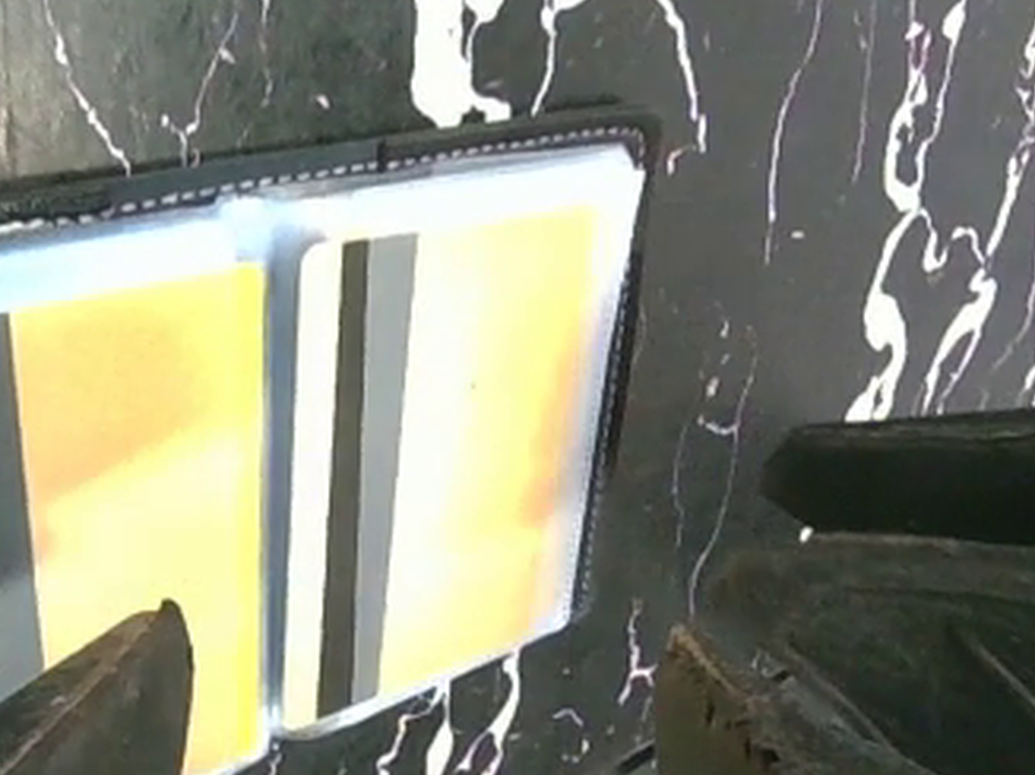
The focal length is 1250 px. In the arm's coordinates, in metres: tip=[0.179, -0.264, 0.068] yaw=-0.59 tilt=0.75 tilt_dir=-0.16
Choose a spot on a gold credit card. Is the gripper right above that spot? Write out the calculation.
Gold credit card: pixel (61, 453)
Spot straight below the gripper: (225, 493)
Offset right in the picture ≈ -0.022 m
Offset up in the picture ≈ 0.015 m
Picture right, in the arm's axes = (cos(yaw), sin(yaw)) = (cos(-0.59), sin(-0.59)) = (0.831, -0.556)
Picture up, in the arm's axes = (-sin(yaw), cos(yaw)) = (0.556, 0.831)
Move = offset right × picture right + offset up × picture up = -0.022 × (0.831, -0.556) + 0.015 × (0.556, 0.831) = (-0.010, 0.025) m
Goal = tip + move = (0.179, -0.264) + (-0.010, 0.025) = (0.169, -0.239) m
Length of the move = √((-0.010)² + 0.025²) = 0.027 m
Lined up (within 0.02 m)? 0.027 ≥ 0.02, so no
